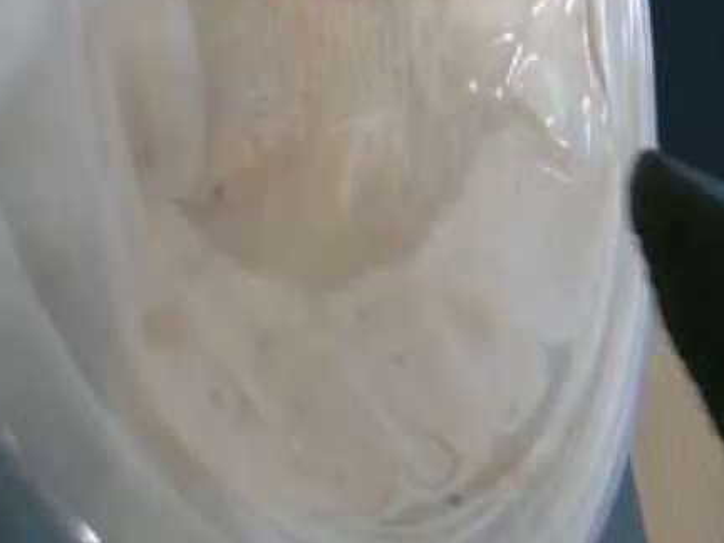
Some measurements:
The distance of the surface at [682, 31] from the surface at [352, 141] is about 29.9 centimeters.
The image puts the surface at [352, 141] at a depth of 16.6 centimeters.
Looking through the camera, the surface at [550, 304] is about 17.8 centimeters away.
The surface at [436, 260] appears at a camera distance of 16.9 centimeters.
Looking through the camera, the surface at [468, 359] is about 16.3 centimeters away.
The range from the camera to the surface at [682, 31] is 41.1 centimeters.
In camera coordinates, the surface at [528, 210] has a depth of 18.5 centimeters.
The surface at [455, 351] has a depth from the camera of 16.2 centimeters.
